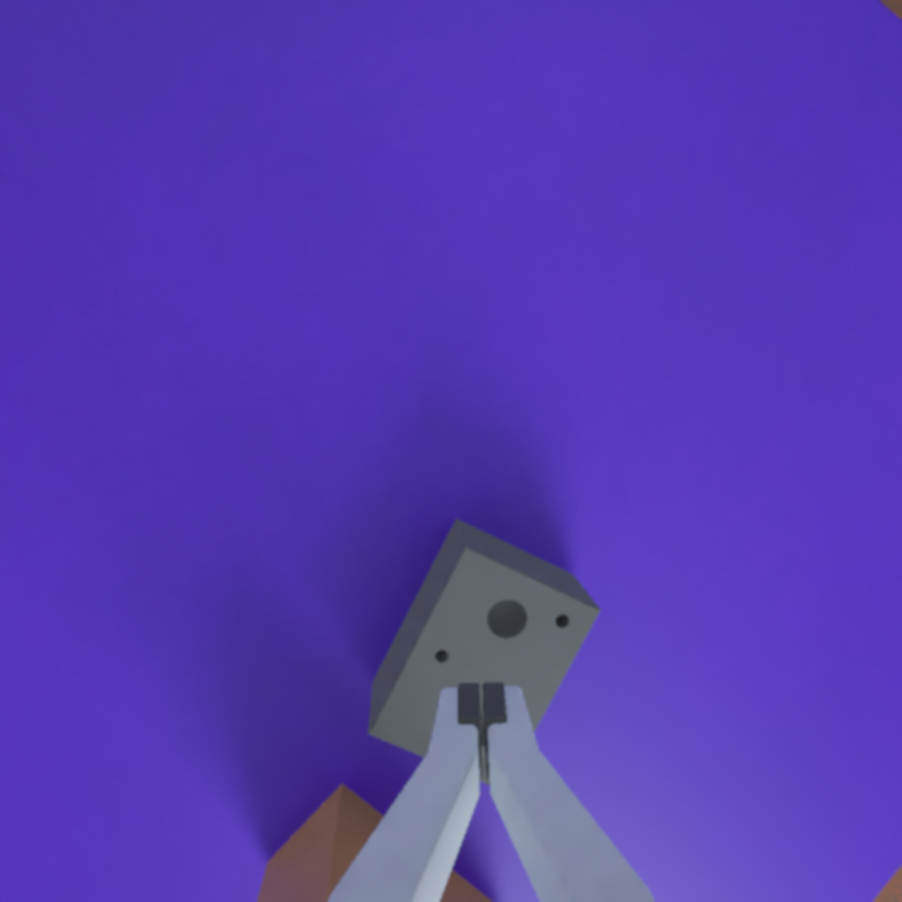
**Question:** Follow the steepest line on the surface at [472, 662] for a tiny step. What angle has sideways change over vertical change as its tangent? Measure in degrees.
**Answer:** 90

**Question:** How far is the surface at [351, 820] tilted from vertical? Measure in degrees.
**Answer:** 0

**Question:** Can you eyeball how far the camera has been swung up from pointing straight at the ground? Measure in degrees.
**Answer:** 9

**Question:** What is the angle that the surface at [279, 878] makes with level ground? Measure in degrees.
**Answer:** 90

